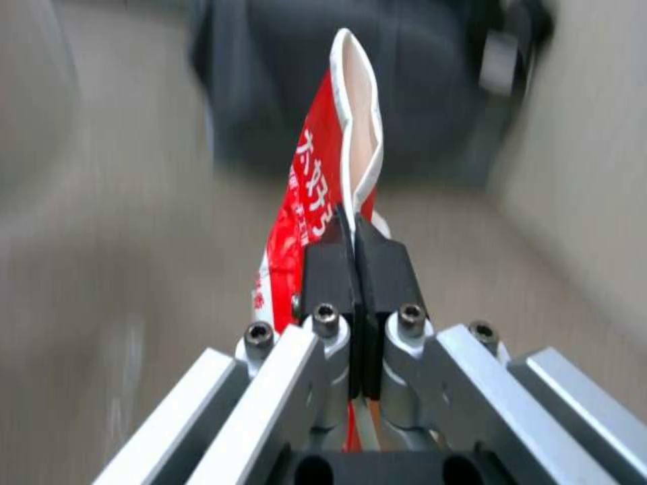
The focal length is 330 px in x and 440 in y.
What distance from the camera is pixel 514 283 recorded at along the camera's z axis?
0.63 meters

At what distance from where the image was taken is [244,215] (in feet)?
1.99

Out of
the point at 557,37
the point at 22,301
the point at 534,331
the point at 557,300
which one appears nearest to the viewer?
the point at 22,301

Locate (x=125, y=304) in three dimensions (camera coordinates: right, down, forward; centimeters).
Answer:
(-24.7, 5.6, 40.5)

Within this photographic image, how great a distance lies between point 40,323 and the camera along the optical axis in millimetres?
360

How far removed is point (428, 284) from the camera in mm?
570

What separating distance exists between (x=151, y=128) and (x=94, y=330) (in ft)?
1.77

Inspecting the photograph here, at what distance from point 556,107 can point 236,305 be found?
0.76 metres

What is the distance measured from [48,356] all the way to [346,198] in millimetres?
373

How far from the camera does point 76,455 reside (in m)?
0.28

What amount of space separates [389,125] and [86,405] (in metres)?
0.59

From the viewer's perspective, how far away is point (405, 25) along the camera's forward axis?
0.63m

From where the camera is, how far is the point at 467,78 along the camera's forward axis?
0.69 m

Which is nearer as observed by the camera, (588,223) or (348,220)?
(348,220)

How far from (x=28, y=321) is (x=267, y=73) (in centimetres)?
40.3

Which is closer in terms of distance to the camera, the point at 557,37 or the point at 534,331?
the point at 534,331

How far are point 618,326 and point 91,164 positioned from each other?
1.00 metres

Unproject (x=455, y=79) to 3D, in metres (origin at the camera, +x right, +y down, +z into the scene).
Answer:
(0.269, -0.254, 0.681)

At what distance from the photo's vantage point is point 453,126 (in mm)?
733

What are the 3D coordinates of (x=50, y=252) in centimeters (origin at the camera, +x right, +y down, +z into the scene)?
(-36.7, 0.9, 43.7)

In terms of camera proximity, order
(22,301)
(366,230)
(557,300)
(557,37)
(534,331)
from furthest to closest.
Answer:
(557,37) → (557,300) → (534,331) → (22,301) → (366,230)

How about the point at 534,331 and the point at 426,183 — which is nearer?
the point at 534,331

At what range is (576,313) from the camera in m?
0.60
